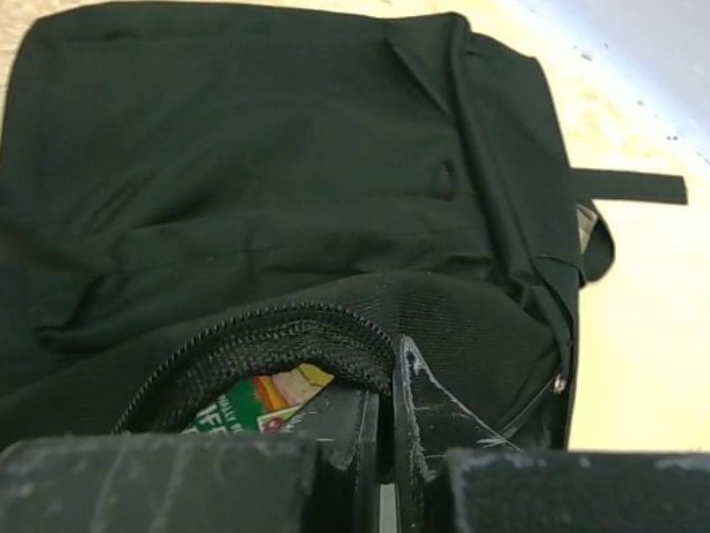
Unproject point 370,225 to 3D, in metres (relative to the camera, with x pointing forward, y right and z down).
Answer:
(0.287, 0.009, -0.022)

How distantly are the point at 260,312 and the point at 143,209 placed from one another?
0.202 metres

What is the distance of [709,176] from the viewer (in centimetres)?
41.2

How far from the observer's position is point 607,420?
13.33 inches

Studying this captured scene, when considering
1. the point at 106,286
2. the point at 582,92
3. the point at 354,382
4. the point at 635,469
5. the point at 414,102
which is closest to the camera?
the point at 635,469

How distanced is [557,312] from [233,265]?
16.6 cm

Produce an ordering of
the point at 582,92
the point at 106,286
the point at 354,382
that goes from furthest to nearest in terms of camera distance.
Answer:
the point at 582,92
the point at 106,286
the point at 354,382

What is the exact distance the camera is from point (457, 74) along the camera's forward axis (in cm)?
33.3

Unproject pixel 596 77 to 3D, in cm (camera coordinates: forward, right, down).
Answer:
(42.8, 20.0, -15.7)

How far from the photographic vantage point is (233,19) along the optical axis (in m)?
0.337

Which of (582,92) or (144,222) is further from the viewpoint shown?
(582,92)

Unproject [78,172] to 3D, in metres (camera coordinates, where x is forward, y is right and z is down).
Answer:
(0.288, -0.145, -0.049)

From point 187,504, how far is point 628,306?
0.394 meters

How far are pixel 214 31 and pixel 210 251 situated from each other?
14.7 centimetres

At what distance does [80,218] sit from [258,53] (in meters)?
0.144

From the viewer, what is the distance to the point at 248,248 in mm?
277

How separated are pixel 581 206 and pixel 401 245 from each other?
0.558ft

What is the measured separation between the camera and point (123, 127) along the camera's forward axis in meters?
0.298

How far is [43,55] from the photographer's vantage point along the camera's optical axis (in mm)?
310

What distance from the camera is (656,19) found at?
15.03 inches

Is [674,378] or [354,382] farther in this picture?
[674,378]

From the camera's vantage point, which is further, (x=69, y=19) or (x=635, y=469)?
(x=69, y=19)

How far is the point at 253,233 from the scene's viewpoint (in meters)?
0.279
